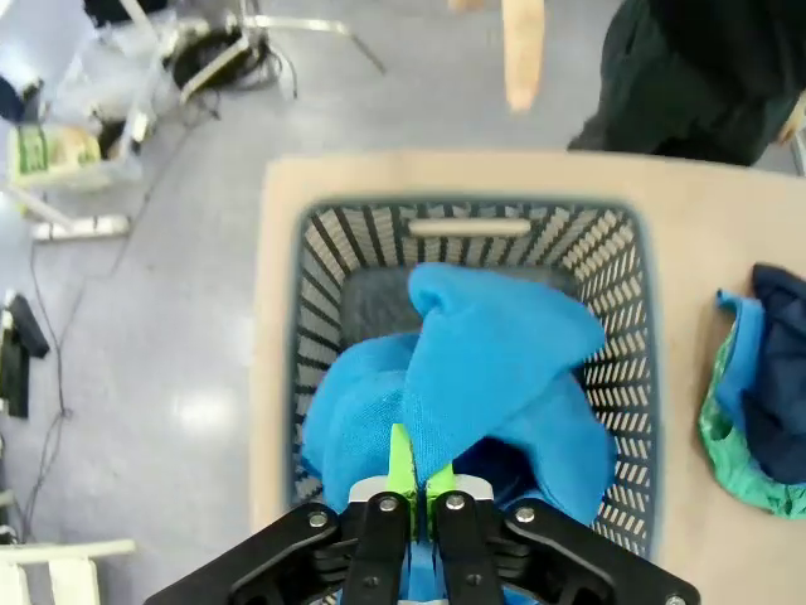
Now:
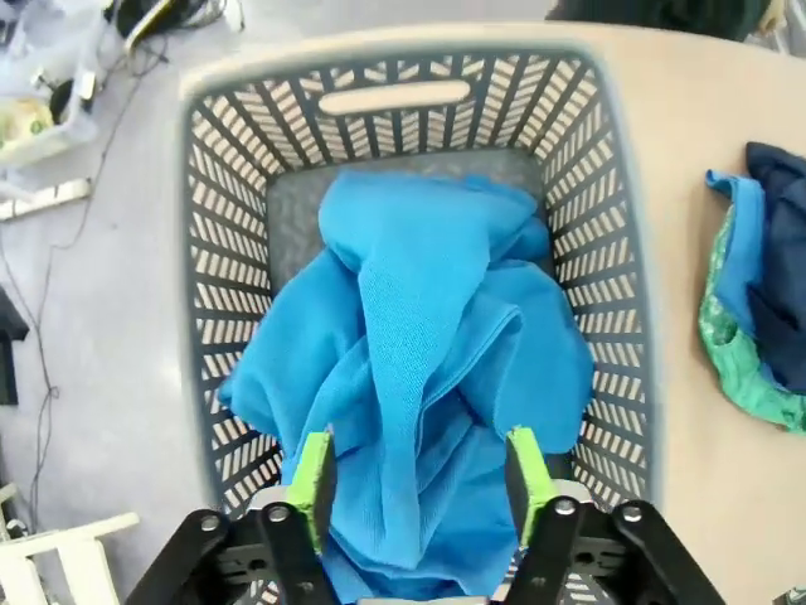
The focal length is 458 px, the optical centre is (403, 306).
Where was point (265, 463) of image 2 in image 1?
hidden
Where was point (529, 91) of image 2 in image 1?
[578, 230]
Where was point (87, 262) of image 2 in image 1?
[119, 298]
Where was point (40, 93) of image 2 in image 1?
[91, 126]
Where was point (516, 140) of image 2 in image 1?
[560, 262]
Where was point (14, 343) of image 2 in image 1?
[32, 359]
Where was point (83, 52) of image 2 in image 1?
[139, 94]
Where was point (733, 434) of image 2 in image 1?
[722, 517]
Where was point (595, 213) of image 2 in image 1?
[622, 333]
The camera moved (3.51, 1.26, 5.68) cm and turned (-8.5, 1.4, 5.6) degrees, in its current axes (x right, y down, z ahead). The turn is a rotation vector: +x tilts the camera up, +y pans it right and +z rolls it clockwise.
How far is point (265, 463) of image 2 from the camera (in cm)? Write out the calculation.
Same point in image 1: hidden, so can't triangulate
Depth by eye ≈ 25.4 cm
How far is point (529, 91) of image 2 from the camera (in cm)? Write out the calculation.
Same point in image 1: (578, 230)
Lens distortion: too large to triangulate
Depth by eye ≈ 23.7 cm
